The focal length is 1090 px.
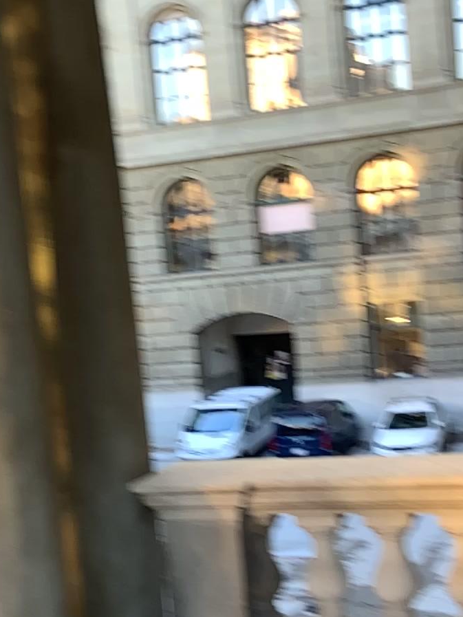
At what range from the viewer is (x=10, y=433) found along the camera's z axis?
2.98 m

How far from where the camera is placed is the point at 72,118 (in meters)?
3.56

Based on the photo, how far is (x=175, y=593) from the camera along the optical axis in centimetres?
356

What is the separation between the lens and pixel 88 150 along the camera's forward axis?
141 inches

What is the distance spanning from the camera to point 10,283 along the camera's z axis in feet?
9.87

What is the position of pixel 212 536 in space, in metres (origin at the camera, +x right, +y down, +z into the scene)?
(-0.06, 0.72, 3.44)

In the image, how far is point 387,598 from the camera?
339 cm

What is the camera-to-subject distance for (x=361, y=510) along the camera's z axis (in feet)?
11.0

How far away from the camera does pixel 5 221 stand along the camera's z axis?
3001mm

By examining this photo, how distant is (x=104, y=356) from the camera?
3.60 m
